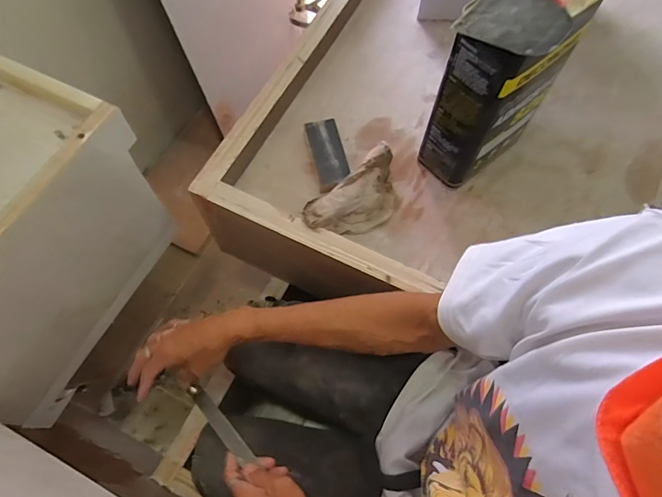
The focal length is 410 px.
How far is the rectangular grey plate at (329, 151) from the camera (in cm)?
65.1
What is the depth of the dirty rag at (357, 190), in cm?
60.6
